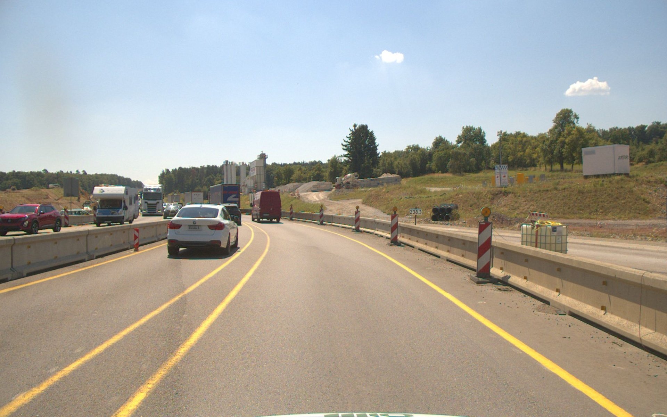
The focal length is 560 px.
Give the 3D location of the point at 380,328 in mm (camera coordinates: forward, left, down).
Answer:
(6920, -515, 1450)

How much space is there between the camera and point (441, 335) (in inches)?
264

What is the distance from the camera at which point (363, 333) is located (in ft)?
22.2

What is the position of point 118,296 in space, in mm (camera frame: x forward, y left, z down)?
(9154, 3602, 1422)

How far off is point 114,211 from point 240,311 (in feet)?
127

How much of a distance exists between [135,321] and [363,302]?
3.41 metres

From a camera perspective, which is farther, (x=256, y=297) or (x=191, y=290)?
(x=191, y=290)

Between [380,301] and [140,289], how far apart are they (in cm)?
436

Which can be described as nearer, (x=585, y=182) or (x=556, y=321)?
(x=556, y=321)

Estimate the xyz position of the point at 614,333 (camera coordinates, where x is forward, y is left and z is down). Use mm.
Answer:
(6853, -3370, 1488)

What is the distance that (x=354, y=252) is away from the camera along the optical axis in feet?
59.3

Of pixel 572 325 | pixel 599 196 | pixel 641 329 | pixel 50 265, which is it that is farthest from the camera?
pixel 599 196

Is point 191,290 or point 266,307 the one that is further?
point 191,290

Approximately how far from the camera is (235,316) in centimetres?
767

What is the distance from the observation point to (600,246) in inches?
918

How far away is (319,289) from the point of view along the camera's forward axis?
10.2 meters

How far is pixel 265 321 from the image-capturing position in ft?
24.0

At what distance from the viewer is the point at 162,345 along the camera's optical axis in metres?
5.98

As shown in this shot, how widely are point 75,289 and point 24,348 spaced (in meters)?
4.42

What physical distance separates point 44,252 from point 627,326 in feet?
39.0

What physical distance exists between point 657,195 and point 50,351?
56.9 metres

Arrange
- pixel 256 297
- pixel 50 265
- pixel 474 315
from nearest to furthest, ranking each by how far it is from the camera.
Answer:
pixel 474 315, pixel 256 297, pixel 50 265

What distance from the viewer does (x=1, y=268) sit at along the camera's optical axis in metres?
10.8
